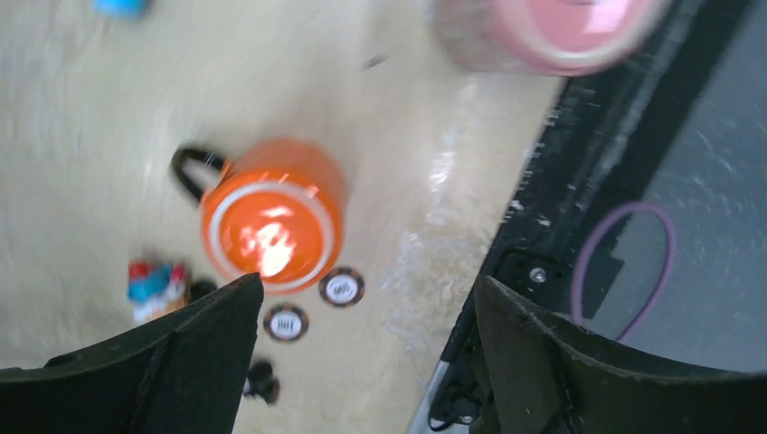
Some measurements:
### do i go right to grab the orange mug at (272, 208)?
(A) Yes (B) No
B

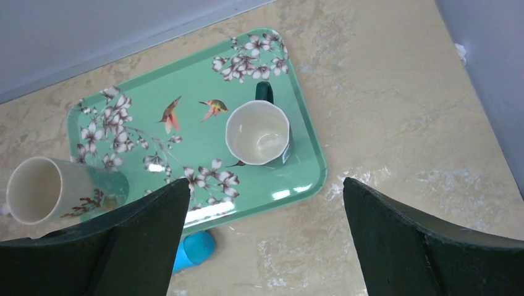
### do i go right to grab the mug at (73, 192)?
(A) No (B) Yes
A

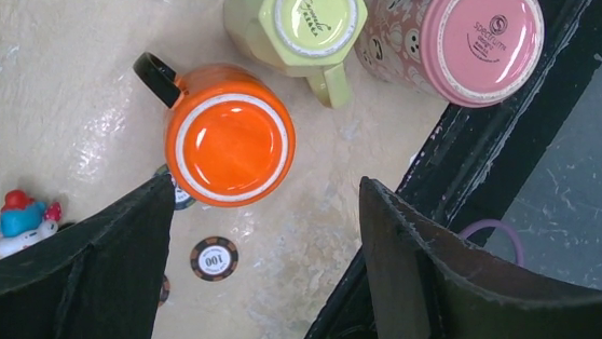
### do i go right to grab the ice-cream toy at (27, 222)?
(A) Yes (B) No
B

